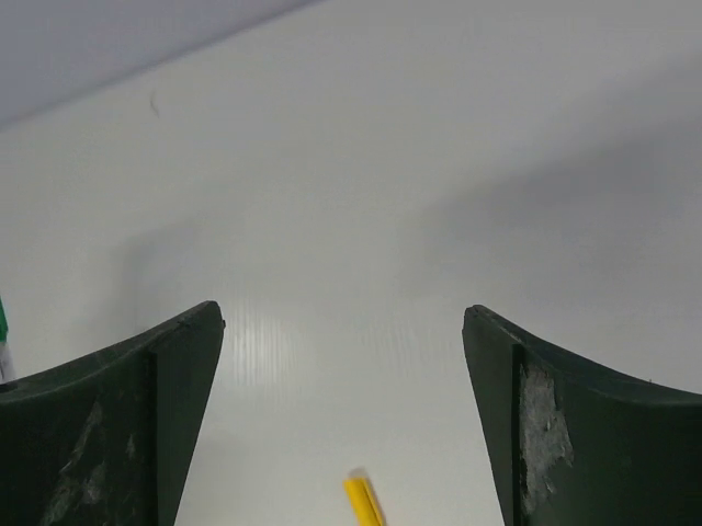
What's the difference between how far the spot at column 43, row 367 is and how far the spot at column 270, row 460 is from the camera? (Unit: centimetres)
9.8 cm

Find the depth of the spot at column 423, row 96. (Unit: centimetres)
37.2 cm

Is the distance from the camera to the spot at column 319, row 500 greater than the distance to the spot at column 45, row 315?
No

